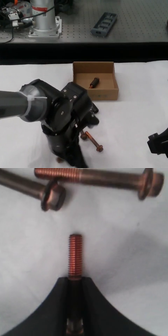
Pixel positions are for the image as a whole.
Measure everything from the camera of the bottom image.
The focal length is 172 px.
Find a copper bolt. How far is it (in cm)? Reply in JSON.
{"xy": [75, 256], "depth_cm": 11.1}
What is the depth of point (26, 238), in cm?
12.2
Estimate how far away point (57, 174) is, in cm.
9.9
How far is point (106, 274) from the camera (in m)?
0.119
